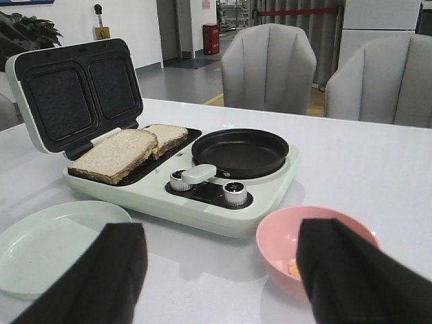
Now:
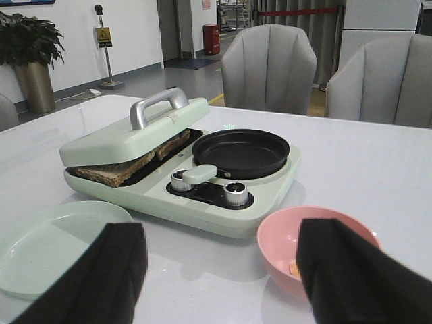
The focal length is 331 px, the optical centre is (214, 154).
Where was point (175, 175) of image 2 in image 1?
[173, 174]
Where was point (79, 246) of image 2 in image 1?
[79, 246]
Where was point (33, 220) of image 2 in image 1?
[32, 220]
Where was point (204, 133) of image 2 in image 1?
[204, 133]
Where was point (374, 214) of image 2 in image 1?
[374, 214]
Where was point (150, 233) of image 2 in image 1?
[150, 233]
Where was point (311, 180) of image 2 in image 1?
[310, 180]
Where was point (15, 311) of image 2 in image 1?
[13, 311]
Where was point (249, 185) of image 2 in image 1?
[248, 185]
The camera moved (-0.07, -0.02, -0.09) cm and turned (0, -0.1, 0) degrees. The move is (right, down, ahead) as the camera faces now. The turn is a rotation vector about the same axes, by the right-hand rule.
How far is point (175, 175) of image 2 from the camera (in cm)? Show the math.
Match in image 1: (173, 174)
Lens distortion: small
With the camera's turn undone = (173, 174) rotated by (0, 0.1, 0) degrees = (174, 174)
Disparity in x = 174 − 175 = -1 px, too small to triangulate
Estimated depth ≈ 47.9 cm
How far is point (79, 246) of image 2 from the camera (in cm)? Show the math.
Match in image 1: (79, 246)
Lens distortion: small
With the camera's turn undone = (79, 246) rotated by (0, 0.1, 0) degrees = (80, 246)
Disparity in x = 80 − 79 = 1 px, too small to triangulate
Estimated depth ≈ 46.3 cm
